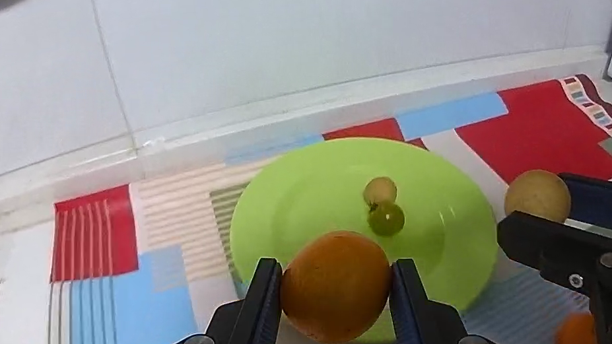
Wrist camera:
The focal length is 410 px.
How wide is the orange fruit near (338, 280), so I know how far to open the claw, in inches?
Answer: 1.2 in
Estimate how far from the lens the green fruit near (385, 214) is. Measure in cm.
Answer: That's 32.8 cm.
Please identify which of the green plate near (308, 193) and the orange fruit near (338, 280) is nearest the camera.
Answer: The orange fruit is closer to the camera.
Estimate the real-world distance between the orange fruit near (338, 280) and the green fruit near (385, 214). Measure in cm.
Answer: Looks like 22.1 cm.
